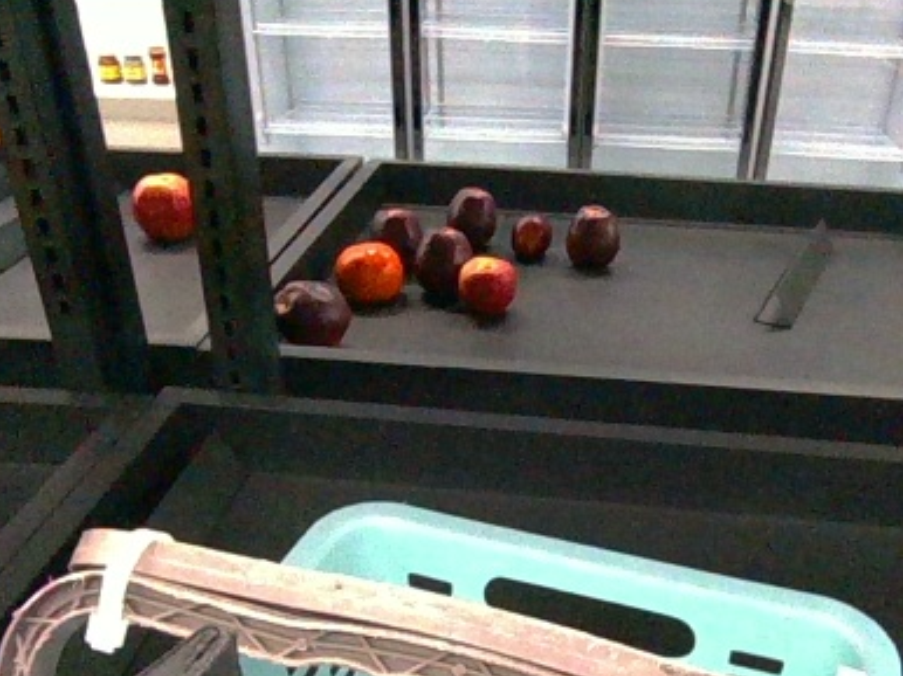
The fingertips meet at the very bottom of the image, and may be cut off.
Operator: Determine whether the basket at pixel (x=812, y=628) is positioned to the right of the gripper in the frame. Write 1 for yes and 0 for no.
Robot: 1
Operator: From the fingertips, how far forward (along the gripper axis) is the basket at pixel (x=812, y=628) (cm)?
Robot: 24.6 cm.
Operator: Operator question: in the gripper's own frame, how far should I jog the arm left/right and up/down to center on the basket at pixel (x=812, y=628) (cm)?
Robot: 11.8 cm right; 20.4 cm down.
